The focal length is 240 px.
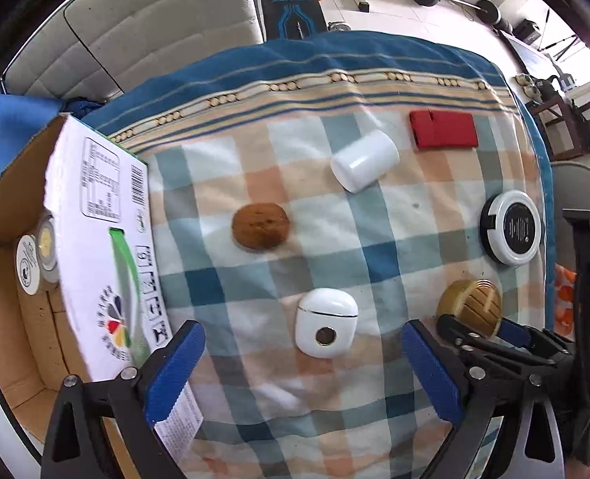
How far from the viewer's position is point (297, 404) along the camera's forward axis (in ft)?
0.579

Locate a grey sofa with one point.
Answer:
(142, 33)

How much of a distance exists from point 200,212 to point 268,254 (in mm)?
64

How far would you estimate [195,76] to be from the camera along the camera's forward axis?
6.94 inches

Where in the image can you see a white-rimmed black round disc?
(512,227)

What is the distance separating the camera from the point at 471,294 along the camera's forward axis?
154mm

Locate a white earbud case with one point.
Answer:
(326, 323)

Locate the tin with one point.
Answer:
[470, 306]

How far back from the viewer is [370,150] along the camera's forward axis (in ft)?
0.512

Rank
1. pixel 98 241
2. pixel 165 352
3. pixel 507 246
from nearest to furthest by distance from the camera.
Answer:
pixel 165 352, pixel 98 241, pixel 507 246

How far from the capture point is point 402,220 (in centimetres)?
18.0

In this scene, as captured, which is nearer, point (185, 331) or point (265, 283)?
point (185, 331)

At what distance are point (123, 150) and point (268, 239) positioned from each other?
13.6cm

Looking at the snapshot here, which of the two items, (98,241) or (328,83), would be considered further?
(328,83)

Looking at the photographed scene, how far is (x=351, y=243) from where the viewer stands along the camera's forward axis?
18.0 cm

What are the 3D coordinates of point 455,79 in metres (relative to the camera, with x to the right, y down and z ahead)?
(0.154, -0.160, 0.160)

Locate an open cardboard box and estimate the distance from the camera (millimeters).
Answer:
(99, 235), 109 millimeters

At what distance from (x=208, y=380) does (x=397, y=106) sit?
28.9cm

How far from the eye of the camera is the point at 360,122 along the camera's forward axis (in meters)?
0.176

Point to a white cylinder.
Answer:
(365,165)

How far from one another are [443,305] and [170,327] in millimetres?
235

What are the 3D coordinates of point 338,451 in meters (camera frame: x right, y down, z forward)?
(0.042, 0.214, 0.173)

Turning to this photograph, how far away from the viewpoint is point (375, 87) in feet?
0.557
